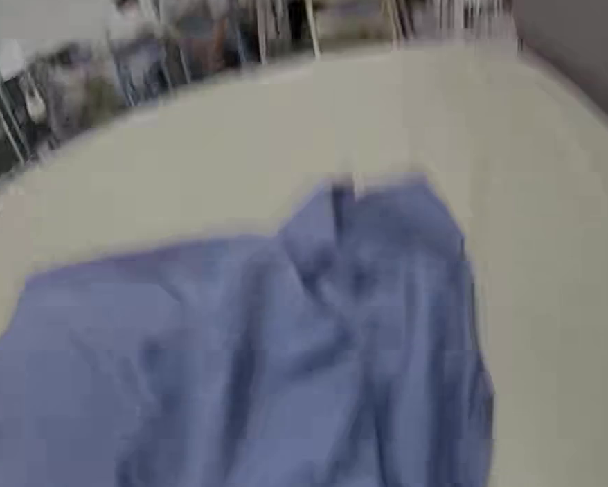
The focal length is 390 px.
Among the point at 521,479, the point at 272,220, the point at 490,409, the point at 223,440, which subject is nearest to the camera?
the point at 521,479

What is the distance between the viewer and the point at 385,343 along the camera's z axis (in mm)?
340

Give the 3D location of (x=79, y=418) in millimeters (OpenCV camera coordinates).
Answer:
(-269, 171, 386)

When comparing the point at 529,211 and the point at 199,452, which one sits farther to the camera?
the point at 529,211

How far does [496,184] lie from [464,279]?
227 millimetres

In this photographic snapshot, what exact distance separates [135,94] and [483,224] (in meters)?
3.655

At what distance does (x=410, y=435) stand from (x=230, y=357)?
192 millimetres

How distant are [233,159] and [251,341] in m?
0.578

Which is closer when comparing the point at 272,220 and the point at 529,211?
the point at 529,211

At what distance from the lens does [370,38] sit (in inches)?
99.04

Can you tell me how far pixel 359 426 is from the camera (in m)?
0.282

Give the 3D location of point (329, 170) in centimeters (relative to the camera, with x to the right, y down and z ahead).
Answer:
(3.9, -12.8, 69.1)

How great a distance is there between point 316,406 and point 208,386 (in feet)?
0.370

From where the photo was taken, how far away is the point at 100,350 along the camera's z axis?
462 mm

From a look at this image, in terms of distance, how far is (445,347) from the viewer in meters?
0.319

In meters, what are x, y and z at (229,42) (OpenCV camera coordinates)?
(-0.660, -1.577, 2.930)

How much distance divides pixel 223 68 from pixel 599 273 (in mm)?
3196

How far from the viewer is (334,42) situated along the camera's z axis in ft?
8.401

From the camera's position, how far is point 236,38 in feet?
9.817

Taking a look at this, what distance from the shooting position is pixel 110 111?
4.214 m

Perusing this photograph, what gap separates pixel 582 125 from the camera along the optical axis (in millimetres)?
586

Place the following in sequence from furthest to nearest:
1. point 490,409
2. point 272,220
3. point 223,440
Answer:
1. point 272,220
2. point 223,440
3. point 490,409

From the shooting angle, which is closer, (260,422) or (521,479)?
(521,479)
